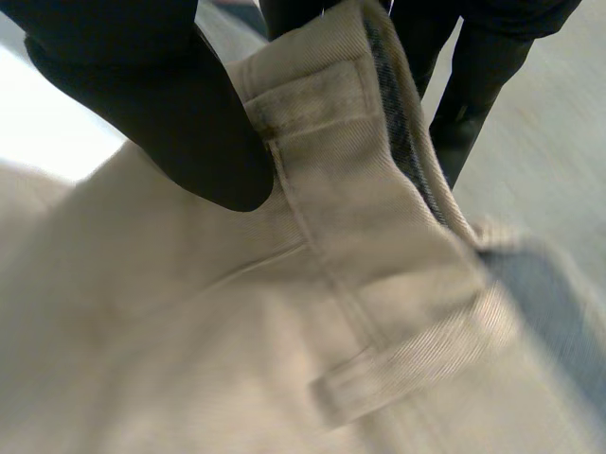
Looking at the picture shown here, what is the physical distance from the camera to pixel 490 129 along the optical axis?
64.4 cm

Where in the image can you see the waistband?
[360, 189]

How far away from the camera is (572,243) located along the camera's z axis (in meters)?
0.521
